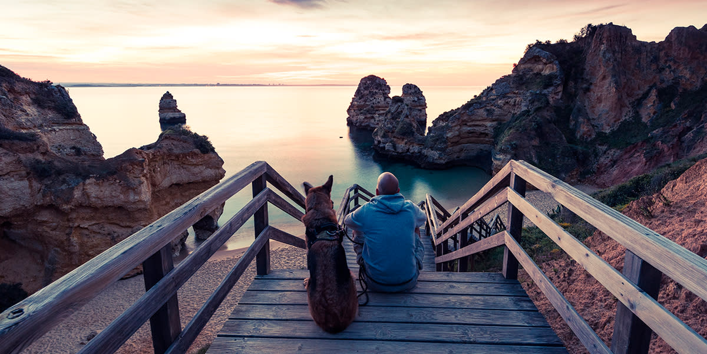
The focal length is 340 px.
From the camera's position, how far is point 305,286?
356 centimetres

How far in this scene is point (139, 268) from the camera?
15.2 metres

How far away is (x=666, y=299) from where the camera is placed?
416 cm

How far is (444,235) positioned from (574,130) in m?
28.4

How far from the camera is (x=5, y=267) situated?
12828mm

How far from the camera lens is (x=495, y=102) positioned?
33188 mm

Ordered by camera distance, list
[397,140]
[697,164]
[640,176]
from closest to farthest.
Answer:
[697,164], [640,176], [397,140]

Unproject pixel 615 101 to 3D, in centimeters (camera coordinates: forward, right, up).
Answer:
(2705, 2066, 591)

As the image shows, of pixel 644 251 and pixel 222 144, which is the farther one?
pixel 222 144

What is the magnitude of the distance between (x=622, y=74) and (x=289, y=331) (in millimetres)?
34329

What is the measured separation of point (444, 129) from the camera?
117 ft

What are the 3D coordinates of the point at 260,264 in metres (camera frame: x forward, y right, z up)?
(3.90, -1.05, -0.99)

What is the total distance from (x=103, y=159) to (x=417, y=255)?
16104 millimetres

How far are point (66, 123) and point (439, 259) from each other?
18139 mm

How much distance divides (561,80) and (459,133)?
983 cm

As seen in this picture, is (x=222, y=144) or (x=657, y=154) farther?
(x=222, y=144)

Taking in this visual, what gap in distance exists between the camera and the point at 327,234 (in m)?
2.95

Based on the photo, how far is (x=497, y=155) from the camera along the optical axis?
94.8 ft

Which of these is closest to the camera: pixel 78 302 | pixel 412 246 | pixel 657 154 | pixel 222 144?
pixel 78 302

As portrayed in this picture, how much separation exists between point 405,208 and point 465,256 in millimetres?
1810

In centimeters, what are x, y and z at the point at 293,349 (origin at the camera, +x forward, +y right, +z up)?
(260, -45, -131)

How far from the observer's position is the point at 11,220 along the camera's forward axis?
1259 cm

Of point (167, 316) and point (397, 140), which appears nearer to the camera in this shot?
point (167, 316)
